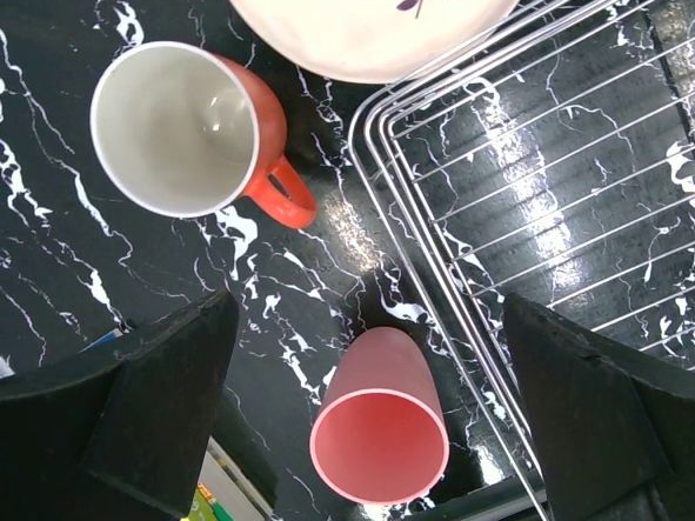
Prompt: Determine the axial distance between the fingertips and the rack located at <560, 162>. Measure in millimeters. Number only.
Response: 162

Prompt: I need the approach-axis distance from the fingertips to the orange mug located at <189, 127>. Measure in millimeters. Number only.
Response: 163

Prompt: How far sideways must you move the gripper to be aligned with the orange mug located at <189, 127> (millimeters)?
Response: left by 120

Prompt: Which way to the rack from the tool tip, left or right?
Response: right

